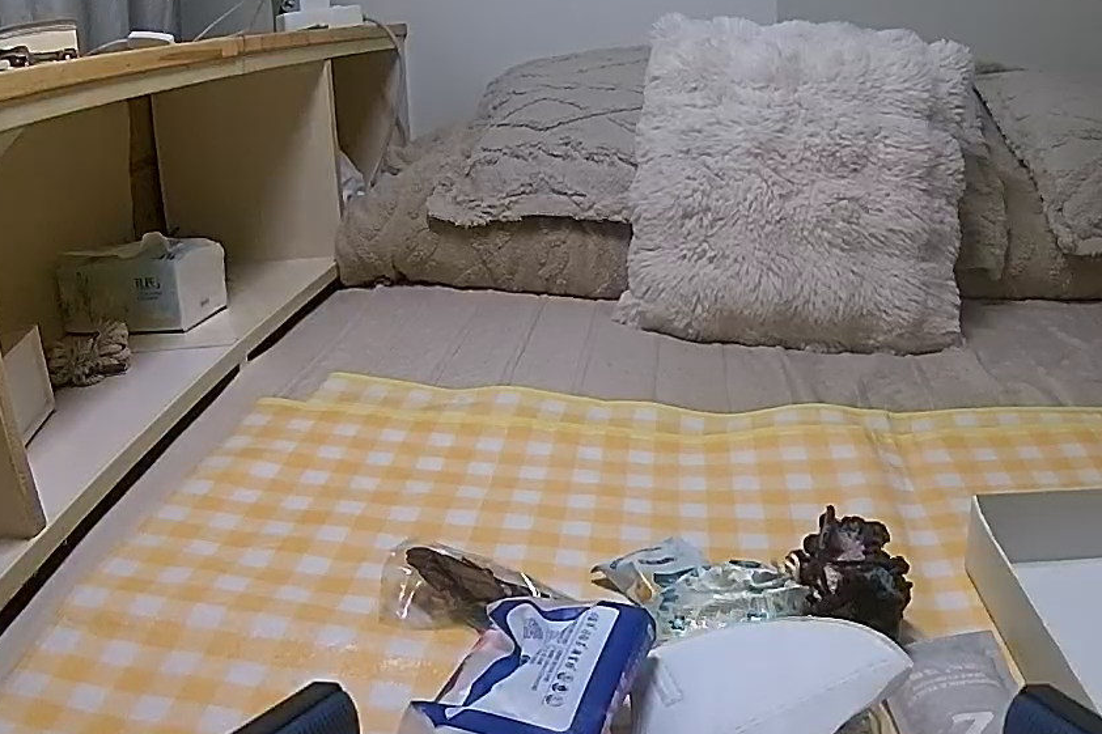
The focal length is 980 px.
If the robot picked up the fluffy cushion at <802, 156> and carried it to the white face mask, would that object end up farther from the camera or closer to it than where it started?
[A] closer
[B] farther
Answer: [A] closer
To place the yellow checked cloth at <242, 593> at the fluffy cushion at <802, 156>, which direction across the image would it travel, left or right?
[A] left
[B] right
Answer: [B] right
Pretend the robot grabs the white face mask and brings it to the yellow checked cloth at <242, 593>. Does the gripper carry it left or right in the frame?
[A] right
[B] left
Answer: [B] left
